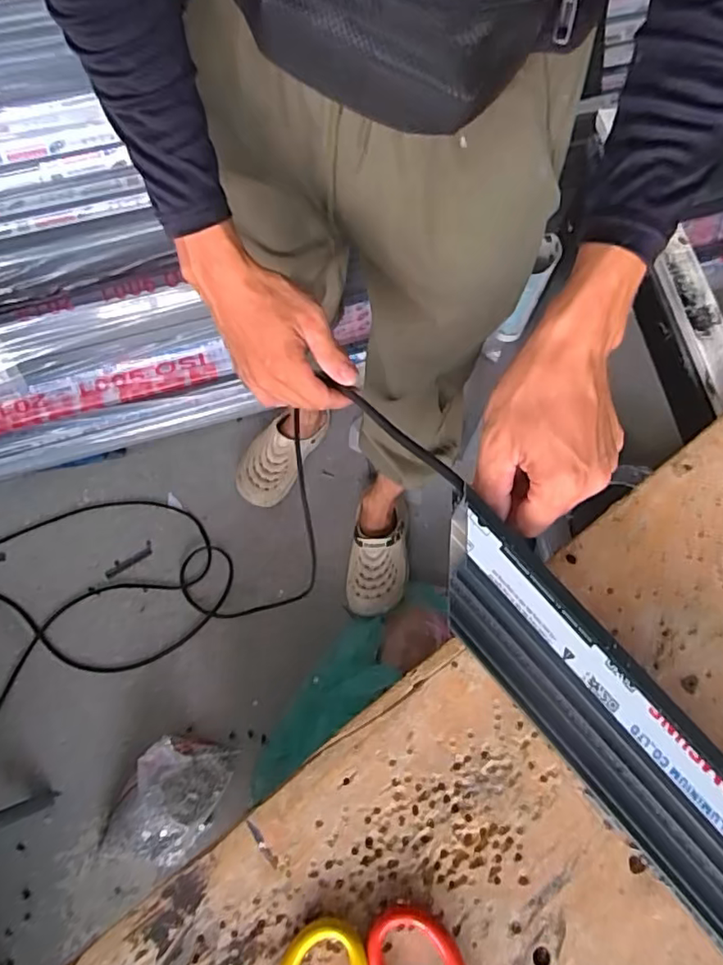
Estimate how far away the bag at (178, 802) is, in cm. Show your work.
Endpoints: (198, 739), (144, 862)
Actual size: about 22.8 cm
Apparent size = sqrt((198 - 144)^2 + (862 - 739)^2) = 134 px
Focal length: about 570 px
Depth = focal length * actual size / apparent size = 570 * 22.8 / 134 = 97.0 cm
